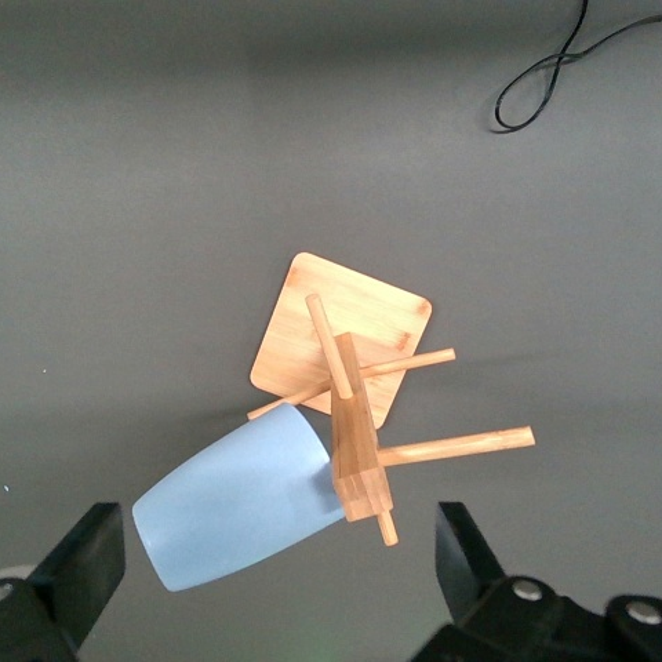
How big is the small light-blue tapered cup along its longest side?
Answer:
Around 4.3in, longest side.
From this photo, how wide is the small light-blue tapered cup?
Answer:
Probably around 2.7in.
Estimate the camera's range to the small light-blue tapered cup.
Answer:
I'd estimate 11.4in.
